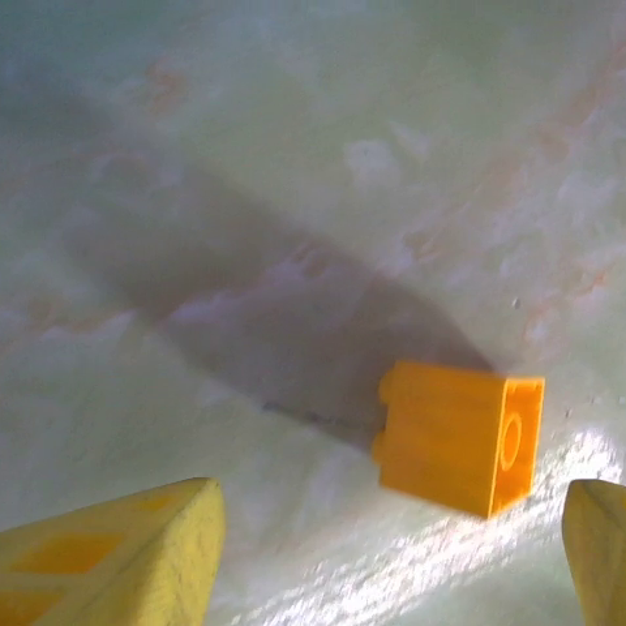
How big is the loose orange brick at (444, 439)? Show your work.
Actual size ≈ 4.1 cm
Edge pixels: (380, 432), (537, 450)
Apparent size = √((537 − 380)² + (450 − 432)²) = 158 px
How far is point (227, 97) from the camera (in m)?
0.133
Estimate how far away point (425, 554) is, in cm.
13.9
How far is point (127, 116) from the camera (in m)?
0.128
